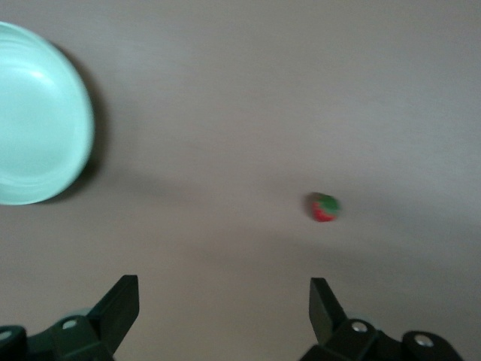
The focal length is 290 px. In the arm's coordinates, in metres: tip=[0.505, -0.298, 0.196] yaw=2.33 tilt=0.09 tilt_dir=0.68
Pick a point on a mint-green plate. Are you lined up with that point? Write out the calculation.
Mint-green plate: at (46, 108)
Spot straight below the gripper: (235, 205)
Gap right in the picture: about -0.219 m
Gap up in the picture: about 0.121 m
Picture right, in the arm's axes = (cos(yaw), sin(yaw)) = (cos(2.33), sin(2.33)) = (-0.688, 0.725)
Picture up, in the arm's axes = (-sin(yaw), cos(yaw)) = (-0.725, -0.688)
Move = gap right * picture right + gap up * picture up = -0.219 * (-0.688, 0.725) + 0.121 * (-0.725, -0.688) = (0.063, -0.242) m
New position = tip + move = (0.505, -0.298) + (0.063, -0.242) = (0.568, -0.540) m
Distance to move = sqrt(0.063^2 + (-0.242)^2) = 0.250 m
Lined up (within 0.02 m)? 0.250 >= 0.02, so no
